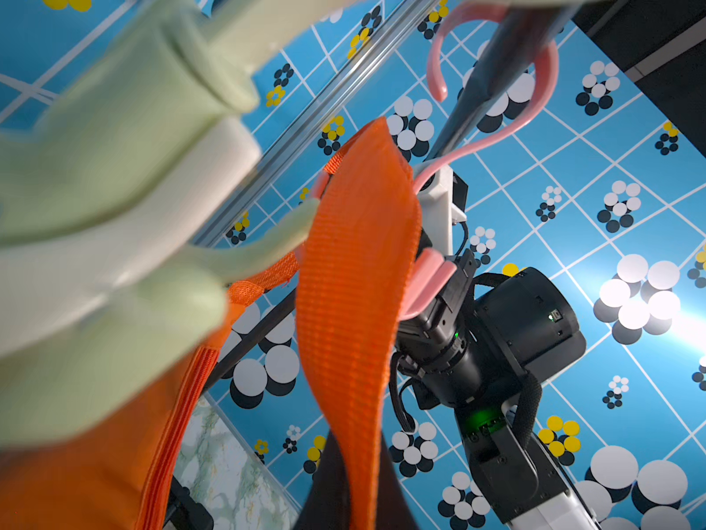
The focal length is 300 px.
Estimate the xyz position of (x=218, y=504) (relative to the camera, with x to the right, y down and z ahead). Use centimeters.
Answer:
(-22.4, 37.0, 50.9)

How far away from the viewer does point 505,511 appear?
0.22m

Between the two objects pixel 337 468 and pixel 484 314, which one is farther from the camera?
pixel 484 314

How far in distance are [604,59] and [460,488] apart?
2.591ft

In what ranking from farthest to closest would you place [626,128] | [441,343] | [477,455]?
1. [626,128]
2. [477,455]
3. [441,343]

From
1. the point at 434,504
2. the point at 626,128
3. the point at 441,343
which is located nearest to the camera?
the point at 441,343

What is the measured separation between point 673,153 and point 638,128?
0.07m

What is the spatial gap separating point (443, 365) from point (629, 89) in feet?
1.92

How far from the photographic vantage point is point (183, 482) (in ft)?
1.60

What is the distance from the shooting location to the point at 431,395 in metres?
0.25

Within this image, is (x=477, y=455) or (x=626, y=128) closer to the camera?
(x=477, y=455)

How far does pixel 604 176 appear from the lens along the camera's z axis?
504 millimetres

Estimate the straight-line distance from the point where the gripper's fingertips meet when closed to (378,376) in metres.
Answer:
0.04

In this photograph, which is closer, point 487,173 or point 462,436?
point 462,436

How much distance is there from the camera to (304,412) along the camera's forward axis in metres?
0.66

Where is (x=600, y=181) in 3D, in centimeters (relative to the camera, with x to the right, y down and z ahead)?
(42.3, -13.4, 50.6)

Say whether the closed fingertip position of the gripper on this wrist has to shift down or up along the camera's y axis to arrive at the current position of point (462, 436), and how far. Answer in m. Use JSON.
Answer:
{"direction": "down", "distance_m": 0.079}

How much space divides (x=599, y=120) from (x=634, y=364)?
0.40 metres

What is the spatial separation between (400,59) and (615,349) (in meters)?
0.62

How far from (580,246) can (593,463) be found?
0.38 m

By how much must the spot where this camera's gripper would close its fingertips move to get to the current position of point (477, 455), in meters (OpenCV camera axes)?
(0.091, 0.084, 0.126)

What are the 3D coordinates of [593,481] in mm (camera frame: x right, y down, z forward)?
(442, 373, 573)

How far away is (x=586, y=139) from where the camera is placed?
0.50 meters

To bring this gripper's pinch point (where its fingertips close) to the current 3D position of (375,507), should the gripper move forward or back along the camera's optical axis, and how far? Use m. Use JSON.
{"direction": "back", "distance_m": 0.040}

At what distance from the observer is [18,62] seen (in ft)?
0.69

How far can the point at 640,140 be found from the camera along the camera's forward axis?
49.0 centimetres

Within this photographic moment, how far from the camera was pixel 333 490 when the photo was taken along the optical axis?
0.06m
